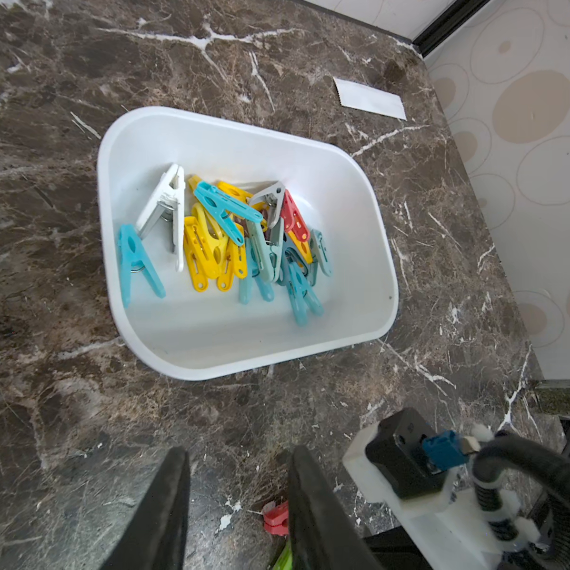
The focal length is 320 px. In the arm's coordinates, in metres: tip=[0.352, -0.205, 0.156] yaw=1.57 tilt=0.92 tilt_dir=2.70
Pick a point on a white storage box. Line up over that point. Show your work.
White storage box: at (196, 335)
Where the gripper would land: (133, 430)
Gap right in the image ~ 0.041 m
Gap up in the image ~ 0.063 m
Image right, in the arm's axes = (cos(yaw), sin(yaw)) = (cos(1.57), sin(1.57)) = (0.001, 1.000)
Image up, in the arm's axes = (-sin(yaw), cos(yaw)) = (-1.000, 0.001)
Move = gap right * image right + gap up * image up = 0.041 * (0.001, 1.000) + 0.063 * (-1.000, 0.001) = (-0.063, 0.041) m
Target = tip + move = (0.352, -0.205) + (-0.063, 0.041) = (0.289, -0.164) m
Distance to move = sqrt((-0.063)**2 + 0.041**2) = 0.075 m
Lined up before moving (within 0.02 m)? 0.075 >= 0.02, so no
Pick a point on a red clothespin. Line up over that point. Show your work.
Red clothespin: at (295, 223)
Where the gripper would land: (133, 430)
Gap right in the image ~ 0.133 m
Gap up in the image ~ 0.170 m
Image right, in the arm's axes = (cos(yaw), sin(yaw)) = (cos(1.57), sin(1.57)) = (0.001, 1.000)
Image up, in the arm's axes = (-sin(yaw), cos(yaw)) = (-1.000, 0.001)
Move = gap right * image right + gap up * image up = 0.133 * (0.001, 1.000) + 0.170 * (-1.000, 0.001) = (-0.170, 0.133) m
Target = tip + move = (0.352, -0.205) + (-0.170, 0.133) = (0.182, -0.072) m
Distance to move = sqrt((-0.170)**2 + 0.133**2) = 0.216 m
Lined up before moving (within 0.02 m)? 0.216 >= 0.02, so no
